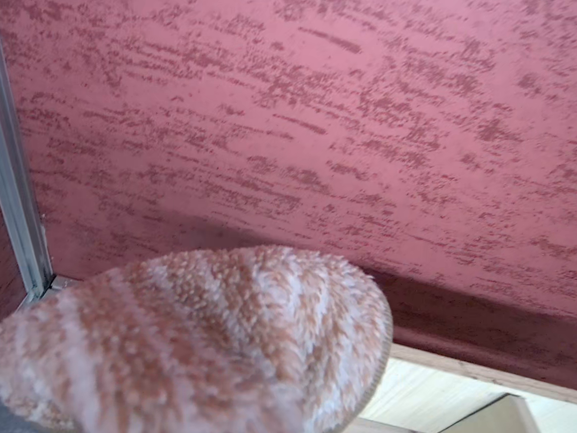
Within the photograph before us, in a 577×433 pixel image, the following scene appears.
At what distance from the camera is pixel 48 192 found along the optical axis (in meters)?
0.466

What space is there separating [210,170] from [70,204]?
0.237m

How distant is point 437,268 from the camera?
535 millimetres

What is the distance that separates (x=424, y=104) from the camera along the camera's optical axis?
0.379m

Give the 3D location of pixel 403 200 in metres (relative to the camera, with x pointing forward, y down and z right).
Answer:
(0.457, -0.019, 0.146)

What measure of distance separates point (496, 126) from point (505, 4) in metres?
0.114

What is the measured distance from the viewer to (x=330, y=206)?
1.535 feet

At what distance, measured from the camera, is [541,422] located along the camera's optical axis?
0.862ft

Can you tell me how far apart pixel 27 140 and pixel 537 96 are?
0.601 metres

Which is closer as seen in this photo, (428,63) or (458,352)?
(428,63)

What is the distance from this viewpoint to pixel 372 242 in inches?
19.91

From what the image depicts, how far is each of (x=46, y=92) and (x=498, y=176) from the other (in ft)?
1.806

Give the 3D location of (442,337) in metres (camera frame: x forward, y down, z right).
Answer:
(0.649, 0.210, 0.277)

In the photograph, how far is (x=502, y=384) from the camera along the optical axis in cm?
23.9

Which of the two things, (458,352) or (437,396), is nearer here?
(437,396)

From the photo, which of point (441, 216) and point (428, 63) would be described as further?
point (441, 216)

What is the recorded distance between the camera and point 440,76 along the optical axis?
361 millimetres
